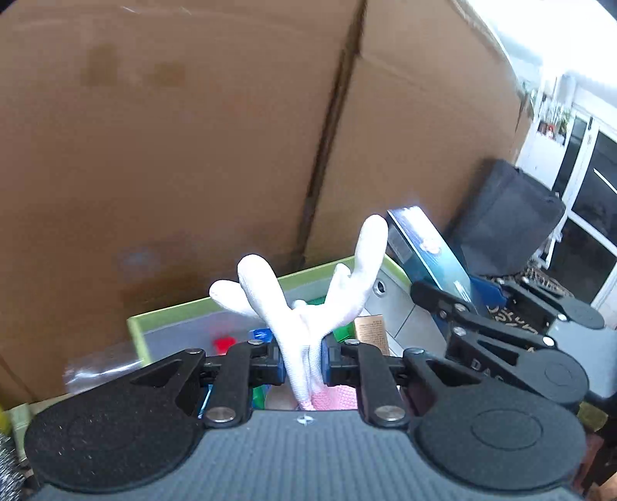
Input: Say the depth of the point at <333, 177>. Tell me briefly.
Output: I'd say 0.29 metres.
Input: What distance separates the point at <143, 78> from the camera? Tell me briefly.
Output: 0.13 metres.
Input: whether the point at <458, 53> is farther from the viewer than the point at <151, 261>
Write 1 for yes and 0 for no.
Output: 1
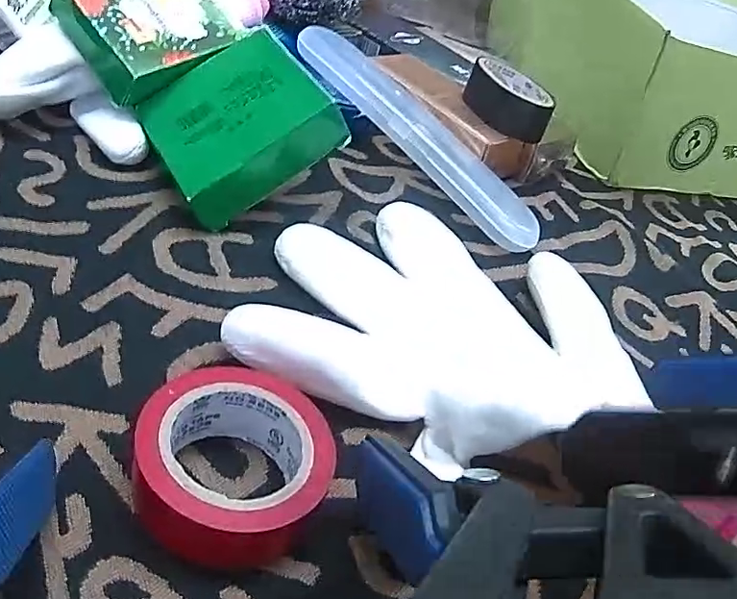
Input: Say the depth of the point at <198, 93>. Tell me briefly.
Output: I'd say 0.25 metres.
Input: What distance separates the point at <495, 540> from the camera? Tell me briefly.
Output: 0.09 metres.
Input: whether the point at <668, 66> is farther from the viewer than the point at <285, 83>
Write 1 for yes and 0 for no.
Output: 1
